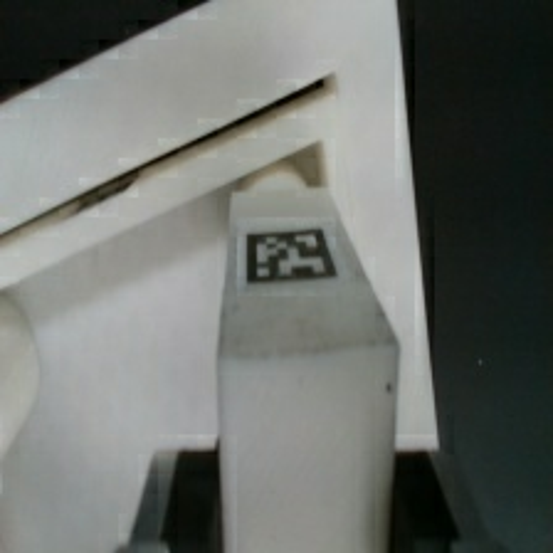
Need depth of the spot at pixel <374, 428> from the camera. 2.6 inches
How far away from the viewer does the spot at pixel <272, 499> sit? 2.6 inches
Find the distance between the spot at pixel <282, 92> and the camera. 4.9 inches
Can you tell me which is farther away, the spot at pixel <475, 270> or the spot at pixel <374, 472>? the spot at pixel <475, 270>
